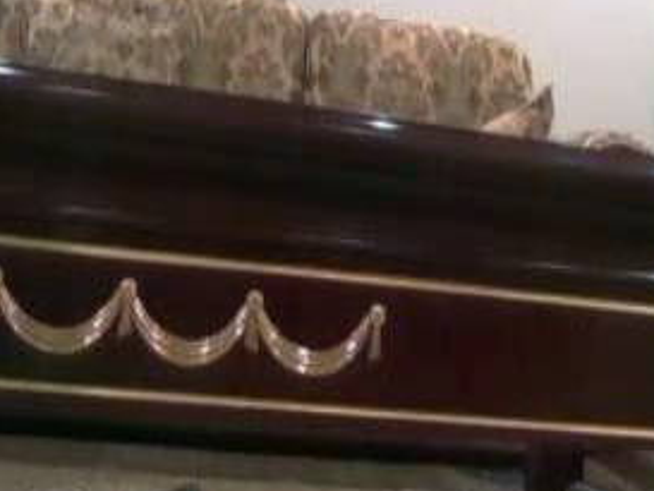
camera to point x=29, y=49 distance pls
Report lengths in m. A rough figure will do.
Roughly 2.1 meters.
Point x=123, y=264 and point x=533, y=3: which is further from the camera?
Point x=533, y=3.
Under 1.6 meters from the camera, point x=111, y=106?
Yes.
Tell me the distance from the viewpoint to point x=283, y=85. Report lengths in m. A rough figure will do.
Roughly 2.4 meters.
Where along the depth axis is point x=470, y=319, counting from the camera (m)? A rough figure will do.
Roughly 0.7 meters.
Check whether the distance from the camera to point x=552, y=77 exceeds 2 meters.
Yes.
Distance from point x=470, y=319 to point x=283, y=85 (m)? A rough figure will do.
Roughly 1.7 meters.
